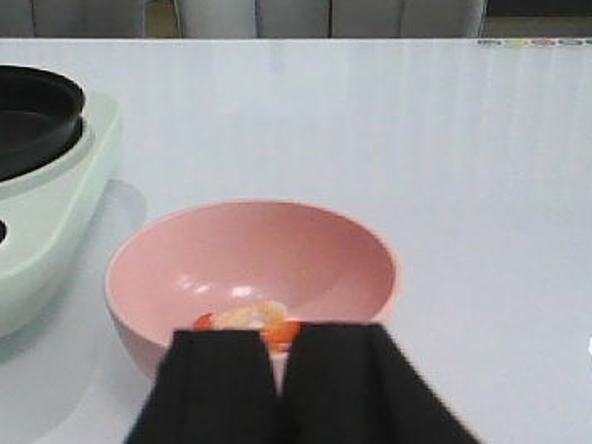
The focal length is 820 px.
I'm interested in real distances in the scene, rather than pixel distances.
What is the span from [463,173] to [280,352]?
0.271 metres

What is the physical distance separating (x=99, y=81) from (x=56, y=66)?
69mm

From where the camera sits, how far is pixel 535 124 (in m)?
0.680

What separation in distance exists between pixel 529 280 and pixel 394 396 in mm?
397

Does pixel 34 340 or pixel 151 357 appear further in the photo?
pixel 34 340

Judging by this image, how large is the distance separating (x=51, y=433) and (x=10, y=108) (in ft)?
0.875

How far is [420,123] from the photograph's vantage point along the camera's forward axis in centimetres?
68.3

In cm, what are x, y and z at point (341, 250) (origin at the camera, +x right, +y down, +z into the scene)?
(2.2, 1.4, 41.2)

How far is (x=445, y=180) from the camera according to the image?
0.589 m

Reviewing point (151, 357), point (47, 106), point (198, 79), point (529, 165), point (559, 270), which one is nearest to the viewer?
point (151, 357)

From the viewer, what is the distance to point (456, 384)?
1.293 feet

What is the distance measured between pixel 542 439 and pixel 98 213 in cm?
30.5

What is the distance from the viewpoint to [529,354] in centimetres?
41.5

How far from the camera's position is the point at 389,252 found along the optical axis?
15.03 inches

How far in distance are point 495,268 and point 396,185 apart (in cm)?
11.7

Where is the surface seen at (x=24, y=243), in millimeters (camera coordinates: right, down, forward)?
(-129, 10, 389)

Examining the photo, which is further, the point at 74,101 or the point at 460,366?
the point at 74,101

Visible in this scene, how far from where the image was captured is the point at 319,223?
1.378 feet

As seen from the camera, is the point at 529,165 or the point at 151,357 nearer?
the point at 151,357

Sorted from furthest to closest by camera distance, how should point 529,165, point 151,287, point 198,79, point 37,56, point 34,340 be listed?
point 37,56, point 198,79, point 529,165, point 34,340, point 151,287

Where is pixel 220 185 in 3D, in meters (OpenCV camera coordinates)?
(-0.053, -0.026, 0.577)

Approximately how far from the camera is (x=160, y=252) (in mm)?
400

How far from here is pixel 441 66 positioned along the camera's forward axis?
0.808m
